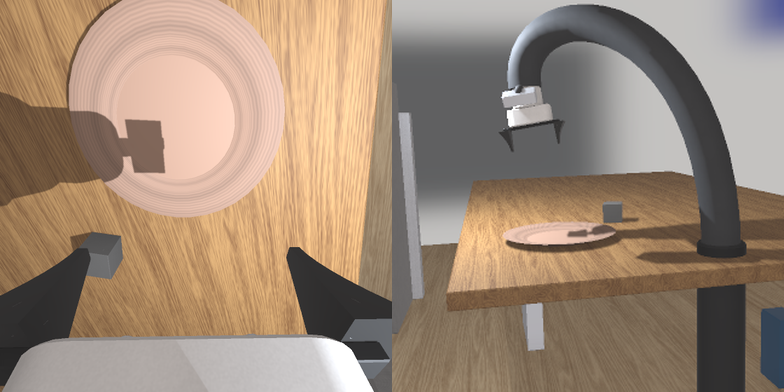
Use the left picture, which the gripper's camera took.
What is the forward (approach-axis) distance from the jaw tips to the block at [103, 254] (cm)? -> Approx. 16.0 centimetres
Work out how far left or right the block at [103, 254] is from the claw. In cm, please. -> Left: 12.4 centimetres
